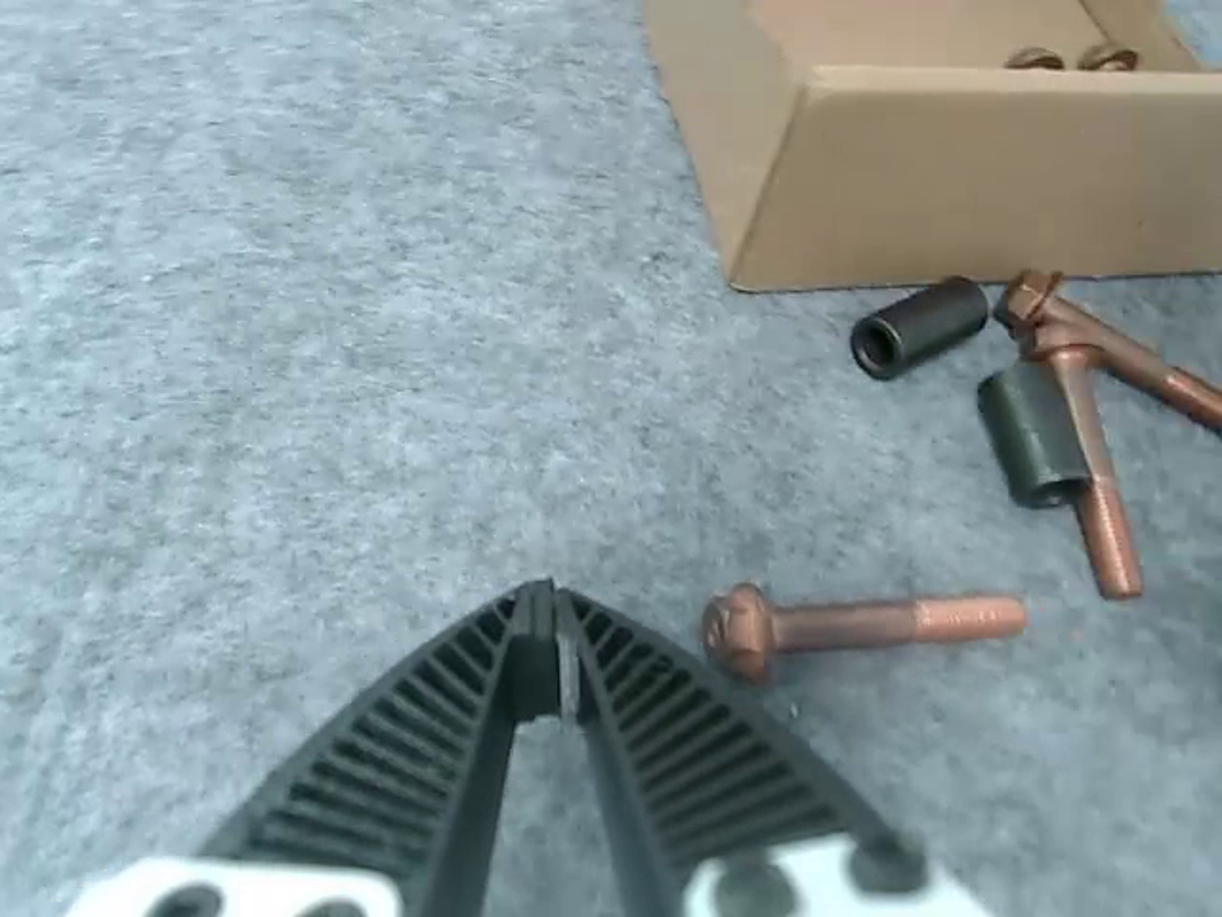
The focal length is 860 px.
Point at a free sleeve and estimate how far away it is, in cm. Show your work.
Position in the image: (921, 325)
Opposite edges: (856, 358), (985, 294)
Size in the image = sqrt((985 - 856)^2 + (358 - 294)^2) = 144 px
Actual size ≈ 3.9 cm
Distance = focal length * actual size / size in the image = 860 * 3.9 / 144 = 23.3 cm
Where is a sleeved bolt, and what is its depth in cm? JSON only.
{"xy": [1047, 436], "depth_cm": 21.2}
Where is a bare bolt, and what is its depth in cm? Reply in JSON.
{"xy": [1137, 373], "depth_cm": 23.9}
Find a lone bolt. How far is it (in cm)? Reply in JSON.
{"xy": [860, 627], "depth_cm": 18.5}
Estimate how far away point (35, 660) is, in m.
0.17
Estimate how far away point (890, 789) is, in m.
0.18
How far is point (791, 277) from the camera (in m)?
0.24
